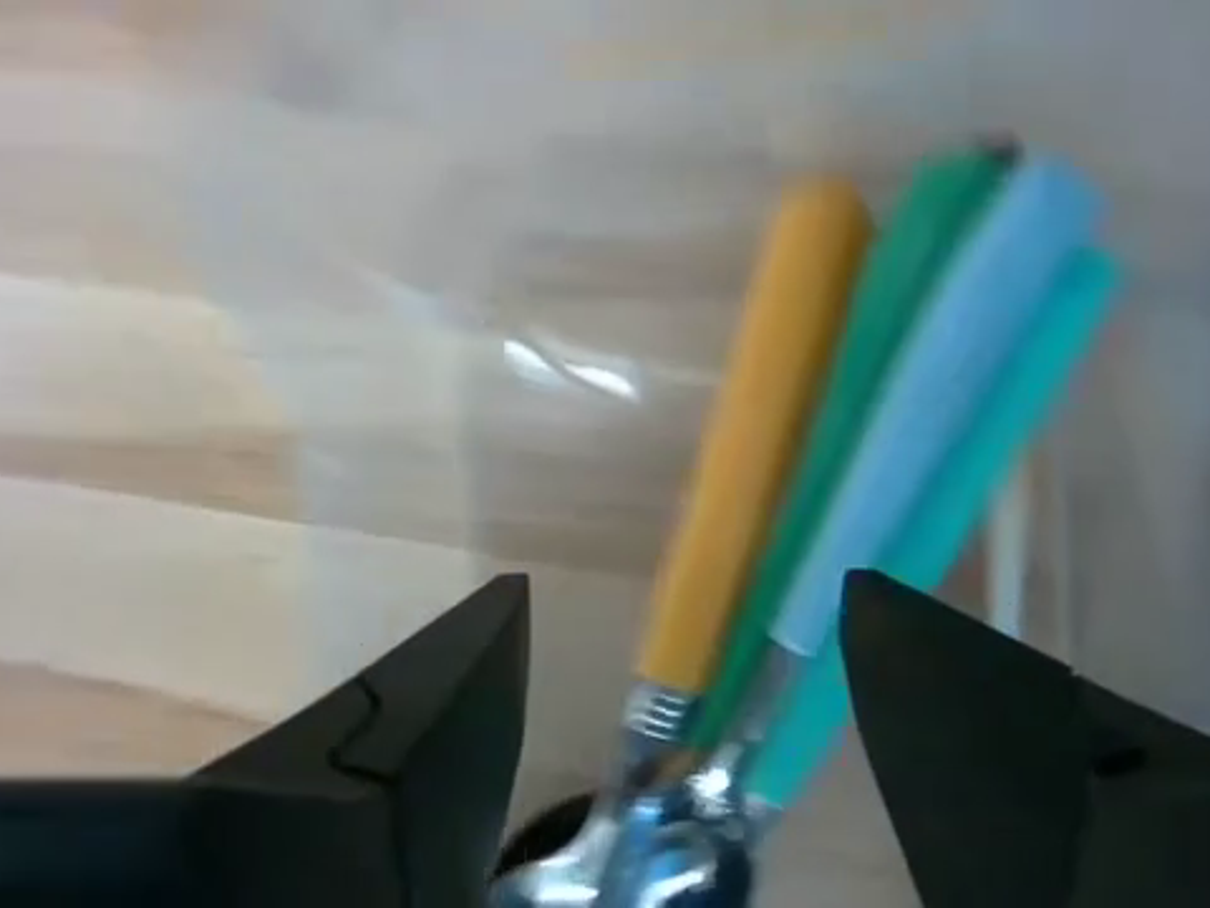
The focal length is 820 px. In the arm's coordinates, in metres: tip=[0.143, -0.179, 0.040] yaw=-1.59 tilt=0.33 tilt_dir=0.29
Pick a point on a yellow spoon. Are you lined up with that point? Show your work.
Yellow spoon: at (744, 480)
Where the gripper would land: (690, 565)
Error right in the picture ≈ 0.009 m
Error up in the picture ≈ 0.014 m
Picture right, in the arm's axes = (cos(yaw), sin(yaw)) = (cos(-1.59), sin(-1.59)) = (-0.019, -1.000)
Picture up, in the arm's axes = (-sin(yaw), cos(yaw)) = (1.000, -0.019)
Move = error right × picture right + error up × picture up = 0.009 × (-0.019, -1.000) + 0.014 × (1.000, -0.019) = (0.014, -0.009) m
New position = tip + move = (0.143, -0.179) + (0.014, -0.009) = (0.157, -0.188) m
Distance to move = √(0.014² + (-0.009)²) = 0.017 m
Lined up (within 0.02 m)? 0.017 < 0.02, so yes
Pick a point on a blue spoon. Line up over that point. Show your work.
Blue spoon: at (971, 379)
Where the gripper would land: (690, 565)
Error right in the picture ≈ 0.044 m
Error up in the picture ≈ 0.031 m
Picture right, in the arm's axes = (cos(yaw), sin(yaw)) = (cos(-1.59), sin(-1.59)) = (-0.019, -1.000)
Picture up, in the arm's axes = (-sin(yaw), cos(yaw)) = (1.000, -0.019)
Move = error right × picture right + error up × picture up = 0.044 × (-0.019, -1.000) + 0.031 × (1.000, -0.019) = (0.030, -0.045) m
New position = tip + move = (0.143, -0.179) + (0.030, -0.045) = (0.173, -0.224) m
Distance to move = √(0.030² + (-0.045)²) = 0.054 m
Lined up already (within 0.02 m)? 0.054 ≥ 0.02, so no
